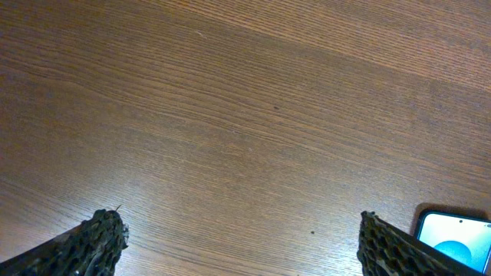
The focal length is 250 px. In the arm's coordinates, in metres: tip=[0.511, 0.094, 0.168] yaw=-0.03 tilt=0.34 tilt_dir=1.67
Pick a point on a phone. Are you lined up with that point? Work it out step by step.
Phone: pixel (456, 234)
Going straight down, the gripper lands at: (252, 150)
Error right in the picture ~ 0.221 m
Error up in the picture ~ -0.087 m
Picture right, in the arm's axes = (cos(yaw), sin(yaw)) = (cos(-0.03), sin(-0.03)) = (1.000, -0.030)
Picture up, in the arm's axes = (-sin(yaw), cos(yaw)) = (0.030, 1.000)
Move = error right * picture right + error up * picture up = 0.221 * (1.000, -0.030) + (-0.087) * (0.030, 1.000) = (0.218, -0.094) m
Goal = tip + move = (0.511, 0.094) + (0.218, -0.094) = (0.729, 0.000) m
Length of the move = sqrt(0.218**2 + (-0.094)**2) = 0.237 m
Lined up (within 0.02 m)? 0.237 >= 0.02, so no
